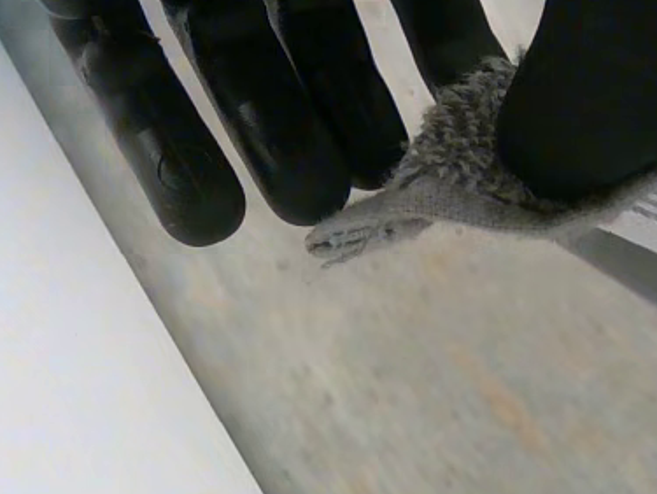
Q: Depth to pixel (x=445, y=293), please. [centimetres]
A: Close to 59.3cm.
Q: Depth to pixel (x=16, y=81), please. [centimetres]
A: Close to 104.7cm.
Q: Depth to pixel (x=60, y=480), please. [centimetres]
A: Close to 50.9cm.
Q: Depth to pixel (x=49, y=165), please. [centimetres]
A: Close to 90.4cm.
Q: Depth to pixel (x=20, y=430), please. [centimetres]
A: Close to 52.8cm.
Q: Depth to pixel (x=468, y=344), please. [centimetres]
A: Close to 56.9cm.
